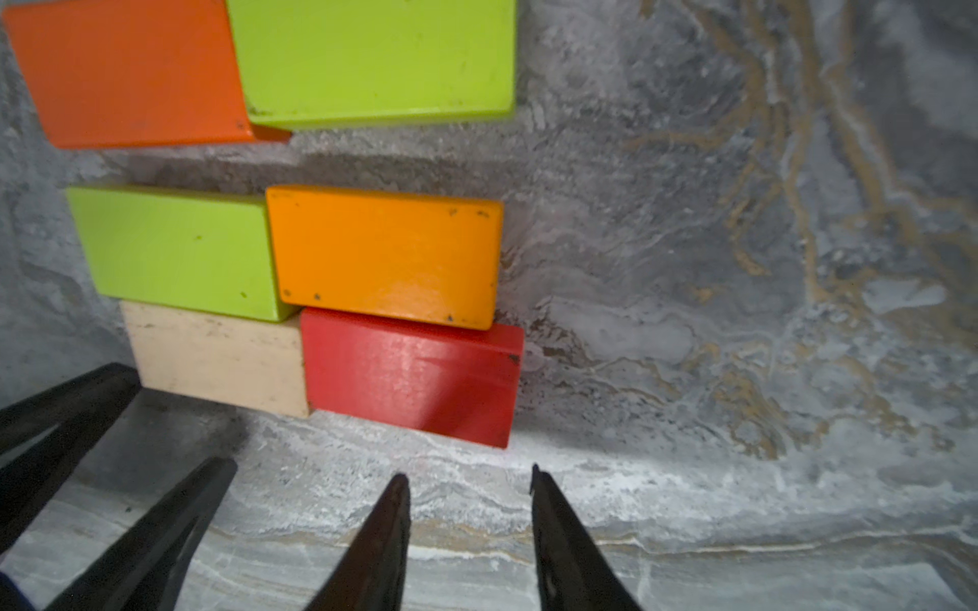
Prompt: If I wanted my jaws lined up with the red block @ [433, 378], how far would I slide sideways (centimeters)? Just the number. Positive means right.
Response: -1.1

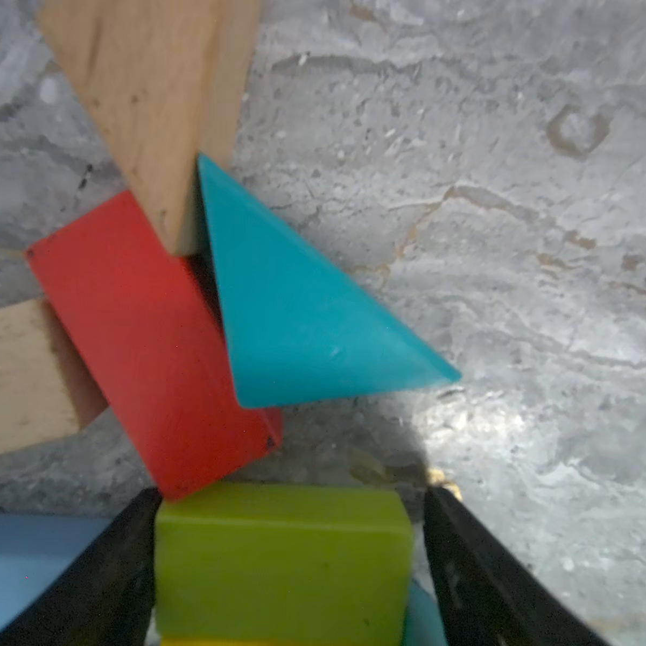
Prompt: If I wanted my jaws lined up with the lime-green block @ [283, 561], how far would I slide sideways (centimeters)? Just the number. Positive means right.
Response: -0.3

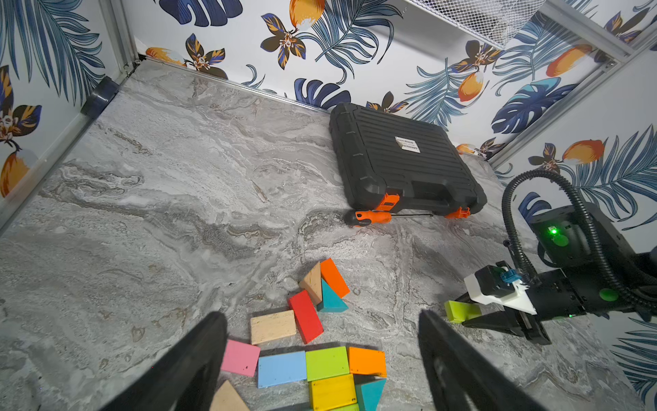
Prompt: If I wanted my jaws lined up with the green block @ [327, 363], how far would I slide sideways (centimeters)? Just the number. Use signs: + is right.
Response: 0.5

